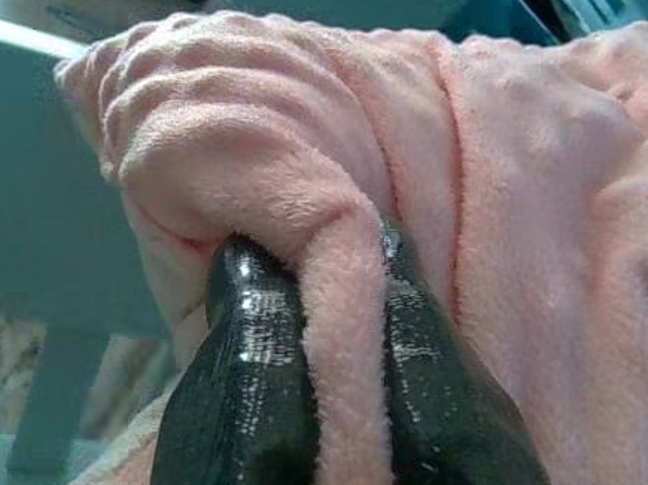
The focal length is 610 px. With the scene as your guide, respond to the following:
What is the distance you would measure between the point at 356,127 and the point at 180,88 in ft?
0.106

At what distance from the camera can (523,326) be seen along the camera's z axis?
0.095m

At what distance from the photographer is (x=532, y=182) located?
117mm

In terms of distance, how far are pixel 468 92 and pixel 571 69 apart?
1.76 inches

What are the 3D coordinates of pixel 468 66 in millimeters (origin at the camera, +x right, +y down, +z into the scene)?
(34, -42, 142)

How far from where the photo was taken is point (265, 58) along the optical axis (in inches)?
4.41

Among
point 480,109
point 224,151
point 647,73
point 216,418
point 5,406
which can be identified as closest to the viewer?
point 216,418

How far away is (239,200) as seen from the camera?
0.080m

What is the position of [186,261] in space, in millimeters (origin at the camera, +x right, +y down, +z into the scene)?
(-23, 3, 98)

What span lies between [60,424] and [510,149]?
444 millimetres

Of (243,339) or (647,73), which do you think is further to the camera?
(647,73)

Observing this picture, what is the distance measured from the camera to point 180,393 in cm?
6.6

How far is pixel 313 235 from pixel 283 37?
70mm

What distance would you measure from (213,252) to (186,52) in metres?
0.052

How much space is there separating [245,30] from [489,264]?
74mm

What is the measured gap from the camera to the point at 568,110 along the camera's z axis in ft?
0.439

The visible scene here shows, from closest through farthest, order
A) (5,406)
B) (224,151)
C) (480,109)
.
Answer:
(224,151), (480,109), (5,406)

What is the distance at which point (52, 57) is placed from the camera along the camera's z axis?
0.997 feet

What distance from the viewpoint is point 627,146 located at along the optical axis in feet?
0.437

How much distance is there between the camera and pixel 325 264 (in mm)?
69

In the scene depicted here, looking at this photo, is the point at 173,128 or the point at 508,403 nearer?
the point at 508,403

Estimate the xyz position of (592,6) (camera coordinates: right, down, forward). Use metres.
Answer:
(0.373, -0.331, 0.855)

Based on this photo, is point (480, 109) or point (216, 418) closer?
point (216, 418)
